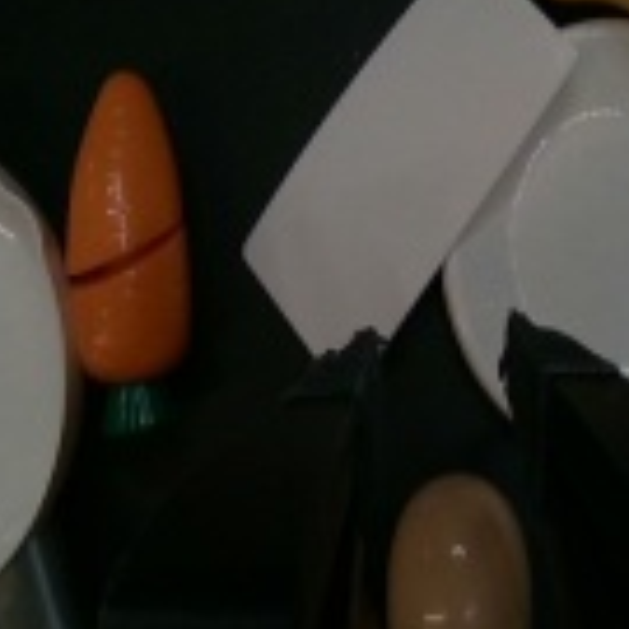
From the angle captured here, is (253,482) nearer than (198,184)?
Yes

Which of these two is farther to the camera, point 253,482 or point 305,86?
point 305,86

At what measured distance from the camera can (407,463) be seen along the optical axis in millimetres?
235

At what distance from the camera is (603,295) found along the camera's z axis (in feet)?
0.727

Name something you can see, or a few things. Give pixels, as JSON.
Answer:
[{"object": "carrot", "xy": [114, 216]}]

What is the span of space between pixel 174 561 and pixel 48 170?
0.198m

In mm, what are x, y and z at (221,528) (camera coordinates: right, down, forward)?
(-10, 18, 84)

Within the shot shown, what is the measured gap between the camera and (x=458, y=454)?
0.762 ft

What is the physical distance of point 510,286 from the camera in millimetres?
225

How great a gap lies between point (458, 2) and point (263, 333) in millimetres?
101

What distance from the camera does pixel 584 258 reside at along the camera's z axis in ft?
0.731

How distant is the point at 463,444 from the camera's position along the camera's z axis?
232 mm

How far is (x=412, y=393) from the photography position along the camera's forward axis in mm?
235

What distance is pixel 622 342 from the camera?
220mm

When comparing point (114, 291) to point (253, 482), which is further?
point (114, 291)

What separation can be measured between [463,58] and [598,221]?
5.8 cm

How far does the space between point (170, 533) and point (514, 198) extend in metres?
0.168

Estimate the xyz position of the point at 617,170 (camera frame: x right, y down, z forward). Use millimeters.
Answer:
(96, -34, 221)
